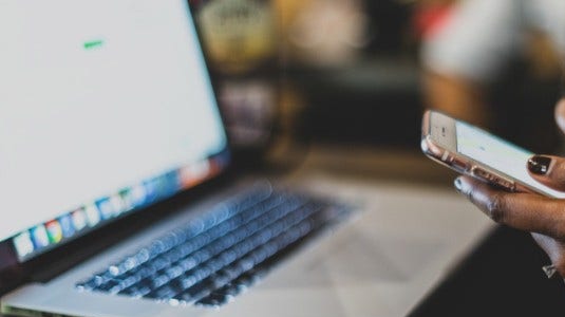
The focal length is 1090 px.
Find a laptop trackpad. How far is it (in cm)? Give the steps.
Position in the image: (375, 257)
Endpoints: (308, 263), (444, 250)
Size in pixels = sqrt((444 - 308)^2 + (263 - 250)^2) = 137 px
Actual size ≈ 9.1 cm
Depth = focal length * actual size / size in pixels = 1090 * 9.1 / 137 = 72.4 cm
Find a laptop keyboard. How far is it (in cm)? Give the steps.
Position in the image: (217, 249)
Endpoints: (81, 290), (339, 205)
Size in pixels = sqrt((339 - 81)^2 + (290 - 205)^2) = 272 px
Actual size ≈ 18.2 cm
Depth = focal length * actual size / size in pixels = 1090 * 18.2 / 272 = 72.9 cm
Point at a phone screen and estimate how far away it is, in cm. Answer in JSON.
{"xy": [500, 156], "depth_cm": 64.4}
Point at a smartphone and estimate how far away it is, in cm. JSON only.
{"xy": [481, 154], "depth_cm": 62.3}
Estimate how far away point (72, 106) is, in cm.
68.7
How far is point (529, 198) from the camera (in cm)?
58.6
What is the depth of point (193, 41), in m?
0.802
